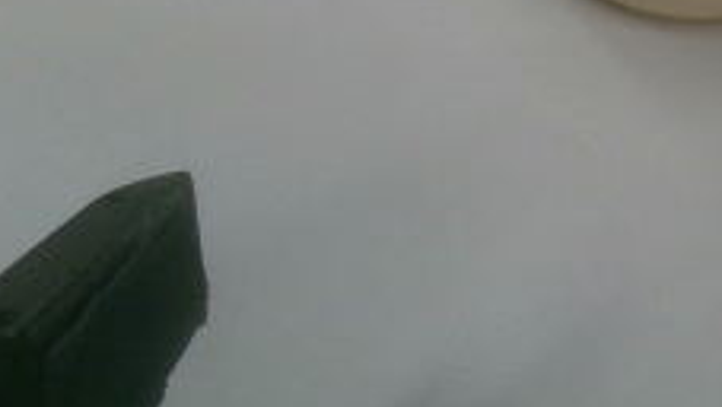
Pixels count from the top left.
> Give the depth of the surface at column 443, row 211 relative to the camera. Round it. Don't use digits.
seven inches
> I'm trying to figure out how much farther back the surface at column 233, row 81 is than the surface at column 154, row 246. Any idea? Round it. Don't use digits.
five inches
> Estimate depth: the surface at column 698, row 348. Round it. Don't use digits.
six inches
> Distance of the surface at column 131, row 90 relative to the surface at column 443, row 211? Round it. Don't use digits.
four inches
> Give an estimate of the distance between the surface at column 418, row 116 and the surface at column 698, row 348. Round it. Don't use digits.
four inches
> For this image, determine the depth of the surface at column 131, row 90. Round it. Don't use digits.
nine inches
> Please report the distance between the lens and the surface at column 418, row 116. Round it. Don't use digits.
eight inches
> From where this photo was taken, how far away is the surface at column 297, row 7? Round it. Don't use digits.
ten inches
